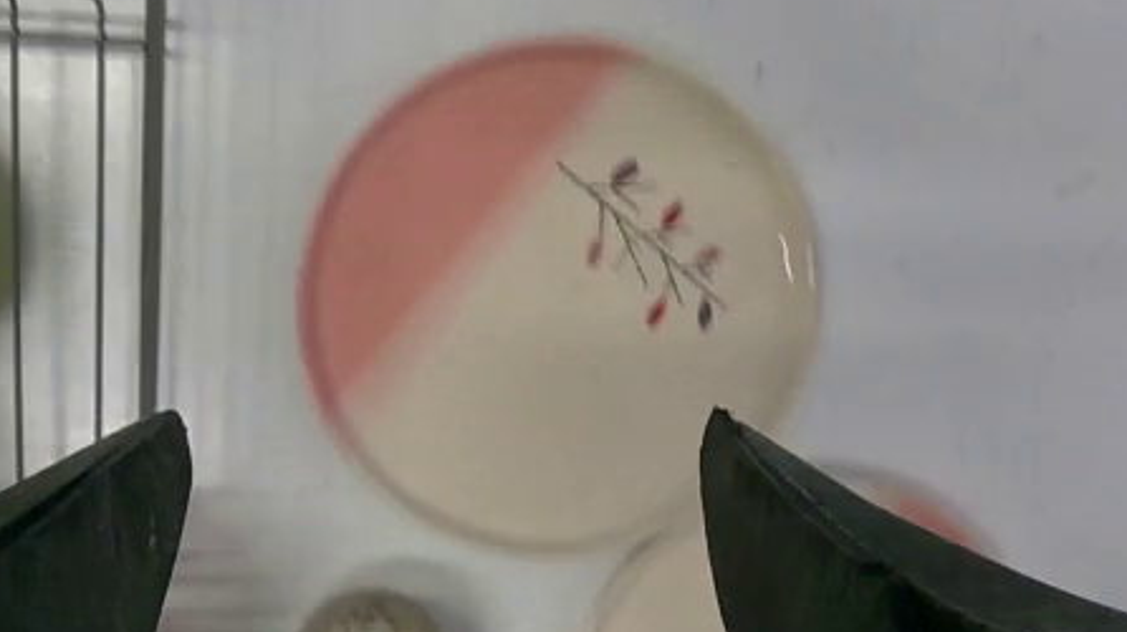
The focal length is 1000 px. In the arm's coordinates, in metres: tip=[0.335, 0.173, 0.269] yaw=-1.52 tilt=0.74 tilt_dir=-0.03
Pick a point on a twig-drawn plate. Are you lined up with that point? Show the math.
Twig-drawn plate: pixel (559, 261)
Spot straight below the gripper: (425, 281)
Error right in the image ≈ 0.054 m
Error up in the image ≈ 0.007 m
Image right, in the arm's axes = (cos(yaw), sin(yaw)) = (cos(-1.52), sin(-1.52)) = (0.051, -0.999)
Image up, in the arm's axes = (-sin(yaw), cos(yaw)) = (0.999, 0.051)
Move = error right × image right + error up × image up = 0.054 × (0.051, -0.999) + 0.007 × (0.999, 0.051) = (0.010, -0.054) m
Target = tip + move = (0.335, 0.173) + (0.010, -0.054) = (0.345, 0.119) m
Length of the move = √(0.010² + (-0.054)²) = 0.055 m
Lined up (within 0.02 m)? 0.055 ≥ 0.02, so no
